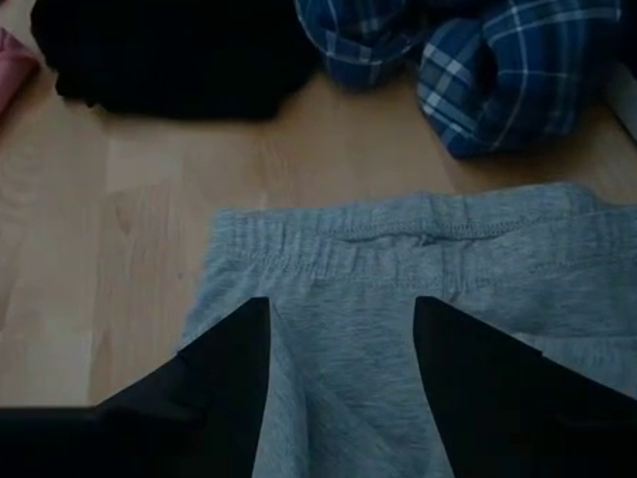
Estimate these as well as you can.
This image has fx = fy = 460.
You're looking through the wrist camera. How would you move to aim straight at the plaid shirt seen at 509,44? Right by 7.7 centimetres, up by 6.4 centimetres.
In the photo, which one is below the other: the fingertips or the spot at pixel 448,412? The spot at pixel 448,412.
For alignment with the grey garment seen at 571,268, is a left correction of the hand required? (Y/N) N.
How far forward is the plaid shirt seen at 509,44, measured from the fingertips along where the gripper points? 10.7 centimetres.
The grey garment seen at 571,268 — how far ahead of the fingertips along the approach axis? 6.8 centimetres.
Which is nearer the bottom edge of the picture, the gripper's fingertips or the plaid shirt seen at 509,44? The gripper's fingertips.
